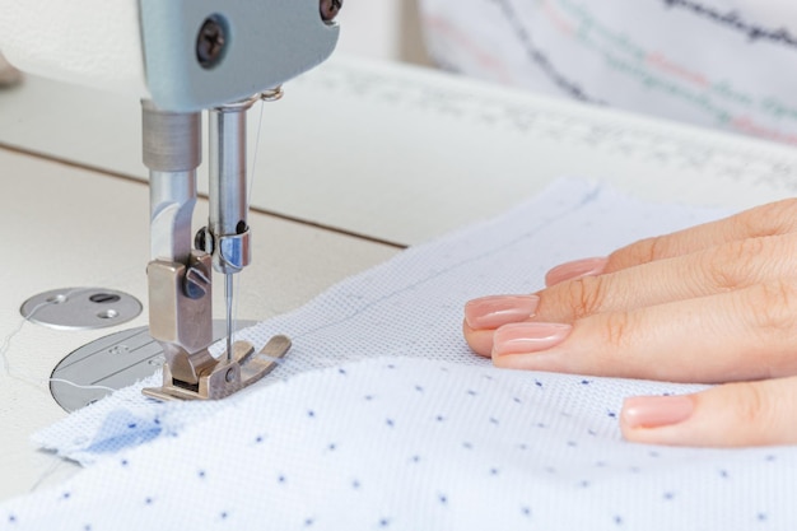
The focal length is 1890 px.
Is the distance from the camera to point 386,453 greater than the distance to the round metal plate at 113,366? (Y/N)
N.

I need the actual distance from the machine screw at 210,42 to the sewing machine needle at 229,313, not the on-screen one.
About 0.072 m.

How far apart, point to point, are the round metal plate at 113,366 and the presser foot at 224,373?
About 0.035 m.

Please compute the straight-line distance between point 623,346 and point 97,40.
About 0.135 m.

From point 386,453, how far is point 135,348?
About 0.102 m.

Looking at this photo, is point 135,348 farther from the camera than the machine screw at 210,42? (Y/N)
Y.

